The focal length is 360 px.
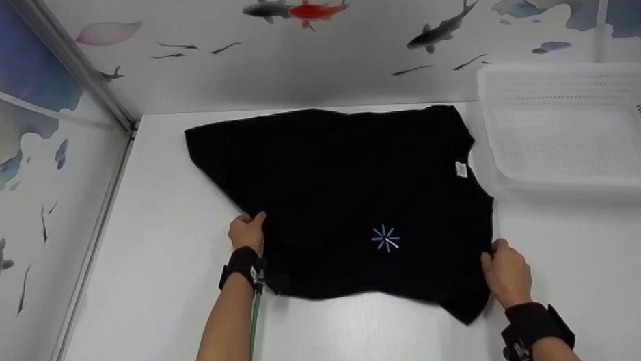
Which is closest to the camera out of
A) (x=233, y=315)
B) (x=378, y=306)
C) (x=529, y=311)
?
(x=233, y=315)

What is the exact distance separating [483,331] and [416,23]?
1.769 ft

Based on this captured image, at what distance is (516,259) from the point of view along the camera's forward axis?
592mm

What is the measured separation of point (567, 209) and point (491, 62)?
313mm

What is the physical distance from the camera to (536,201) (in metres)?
0.724

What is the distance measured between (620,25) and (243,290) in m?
0.800

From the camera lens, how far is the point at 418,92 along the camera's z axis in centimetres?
80.5

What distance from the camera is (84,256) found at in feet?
2.465

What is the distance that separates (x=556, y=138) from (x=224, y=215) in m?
0.686

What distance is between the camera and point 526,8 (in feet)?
2.126

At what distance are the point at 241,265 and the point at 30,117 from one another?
478mm

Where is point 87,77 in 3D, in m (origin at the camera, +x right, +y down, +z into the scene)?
(-0.506, -0.224, 0.736)

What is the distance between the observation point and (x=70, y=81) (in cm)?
70.3

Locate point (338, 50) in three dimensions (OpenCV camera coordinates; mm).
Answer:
(34, -260, 716)

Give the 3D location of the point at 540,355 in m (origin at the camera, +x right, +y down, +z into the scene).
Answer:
(0.265, 0.210, 0.477)

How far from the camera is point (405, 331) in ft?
2.039

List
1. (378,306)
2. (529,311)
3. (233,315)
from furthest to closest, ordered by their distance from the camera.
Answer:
1. (378,306)
2. (529,311)
3. (233,315)

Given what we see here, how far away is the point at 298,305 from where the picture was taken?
0.651m

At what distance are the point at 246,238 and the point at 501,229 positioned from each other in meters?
0.464

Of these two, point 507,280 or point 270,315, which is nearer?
point 507,280

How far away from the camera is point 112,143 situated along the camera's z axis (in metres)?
0.860

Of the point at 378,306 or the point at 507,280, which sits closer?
the point at 507,280
